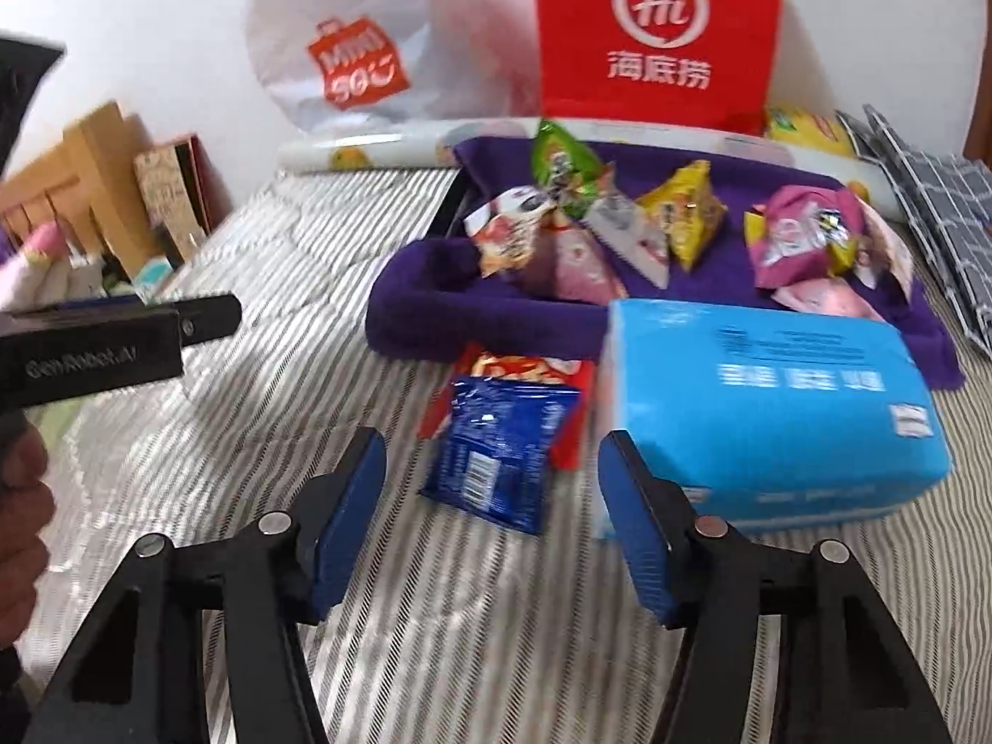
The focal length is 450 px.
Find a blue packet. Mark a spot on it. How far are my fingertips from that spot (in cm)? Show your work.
Where the fingertips would meet: at (494, 446), depth ≈ 12.9 cm
Blue packet: at (491, 466), depth ≈ 16.7 cm
Ahead = object depth - fingertip depth = 16.7 - 12.9 = 3.8 cm
Right of the fingertips ≈ -0.1 cm
Down from the fingertips ≈ 1.9 cm
Distance = √(ahead² + right² + down²) = √(3.8² + (-0.1)² + 1.9²) = 4.2 cm
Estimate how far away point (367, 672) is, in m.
0.124
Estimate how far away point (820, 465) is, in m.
0.113
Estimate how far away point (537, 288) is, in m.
0.241
